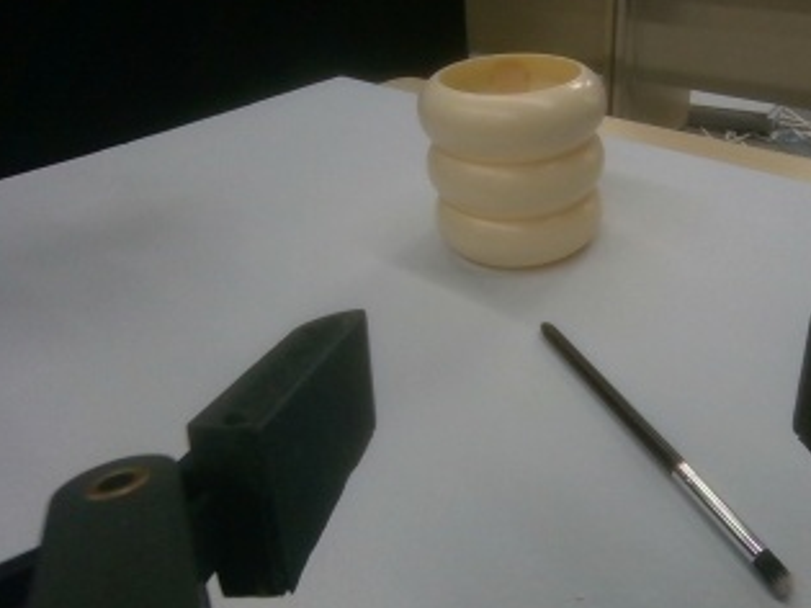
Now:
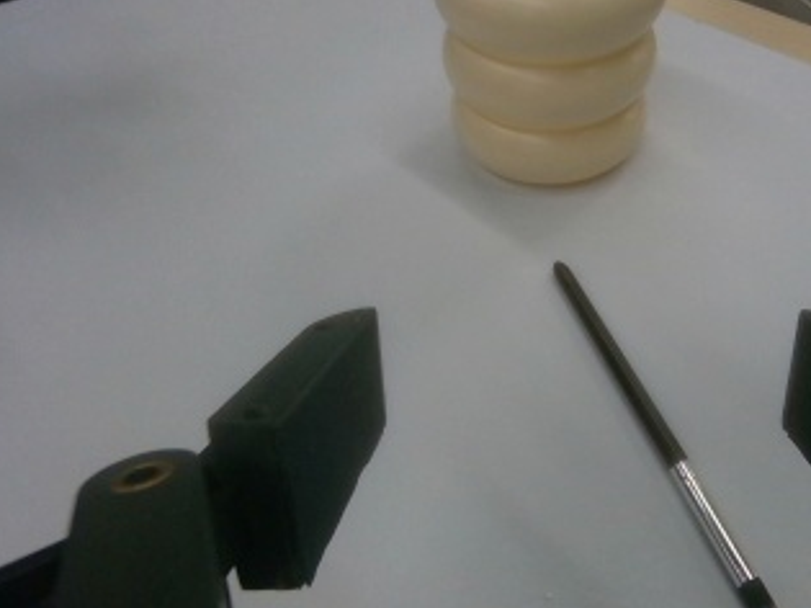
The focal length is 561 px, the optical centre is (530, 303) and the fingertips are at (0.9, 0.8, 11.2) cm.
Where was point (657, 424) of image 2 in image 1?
[654, 439]
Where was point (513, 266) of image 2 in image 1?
[502, 332]
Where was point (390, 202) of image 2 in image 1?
[384, 291]
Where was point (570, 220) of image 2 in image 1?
[548, 292]
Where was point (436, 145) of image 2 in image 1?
[423, 246]
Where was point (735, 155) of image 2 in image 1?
[683, 233]
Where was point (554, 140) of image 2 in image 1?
[526, 227]
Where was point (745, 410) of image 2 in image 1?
[740, 421]
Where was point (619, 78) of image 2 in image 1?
[575, 172]
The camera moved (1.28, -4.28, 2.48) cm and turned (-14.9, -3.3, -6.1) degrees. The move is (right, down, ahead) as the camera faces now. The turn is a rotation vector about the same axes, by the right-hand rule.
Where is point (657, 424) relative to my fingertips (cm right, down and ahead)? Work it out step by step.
Same point in image 1: (654, 439)
Lens distortion: small
Corrected for the turn = (654, 439) rotated by (14.9, 3.3, 6.1) degrees = (677, 305)
Parallax in y = 305 - 424 = -119 px
Pixels from centre = 305 - 303 = 2 px
Depth = (focal length * move down - pixels from centre * move ahead) / parallax = (561 * (-4.28) - 2 * 2.48) / (-119) = (-2401.08 - 4.96) / (-119) = -2406.04 / (-119) = 20.2 cm
Right of the camera = (x - centre x) * depth / focal length = (657 - 530) * 20.2 / 561 = 4.6 cm
Down from the camera = (y - centre y) * depth / focal length = (424 - 303) * 20.2 / 561 = 4.4 cm
From the fingertips = (right, down, depth) - fingertips = (4.6, 4.4, 20.2) - (0.9, 0.8, 11.2) = (3.7, 3.6, 9.0) cm
Between the fingers? no
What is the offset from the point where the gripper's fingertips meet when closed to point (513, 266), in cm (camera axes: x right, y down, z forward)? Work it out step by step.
Same point in image 1: (502, 332)
Lens distortion: small
Corrected for the turn = (502, 332) rotated by (14.9, 3.3, 6.1) degrees = (539, 183)
Parallax in y = 183 - 266 = -83 px
Pixels from centre = 183 - 303 = -120 px
Depth = (focal length * move down - pixels from centre * move ahead) / parallax = (561 * (-4.28) - (-120) * 2.48) / (-83) = (-2401.08 - (-297.6)) / (-83) = -2103.48 / (-83) = 25.3 cm
Right of the camera = (x - centre x) * depth / focal length = (513 - 530) * 25.3 / 561 = -0.8 cm
Down from the camera = (y - centre y) * depth / focal length = (266 - 303) * 25.3 / 561 = -1.7 cm
From the fingertips = (right, down, depth) - fingertips = (-0.8, -1.7, 25.3) - (0.9, 0.8, 11.2) = (-1.7, -2.5, 14.1) cm
Between the fingers? no
